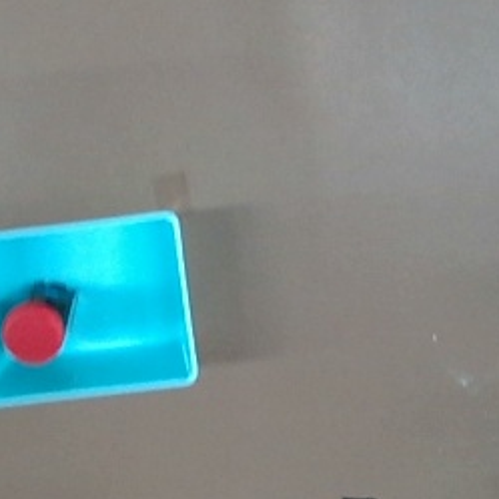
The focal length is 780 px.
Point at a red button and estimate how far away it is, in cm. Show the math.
Pixel: (31, 327)
Edges: (12, 354), (57, 309)
Span in pixels = sqrt((57 - 12)**2 + (354 - 309)**2) = 64 px
Actual span ~ 4.0 cm
Distance from the camera = focal length * actual span / span in pixels = 780 * 4.0 / 64 = 48.8 cm
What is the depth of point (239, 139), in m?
0.538
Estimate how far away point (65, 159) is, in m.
0.543
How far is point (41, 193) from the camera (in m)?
0.547
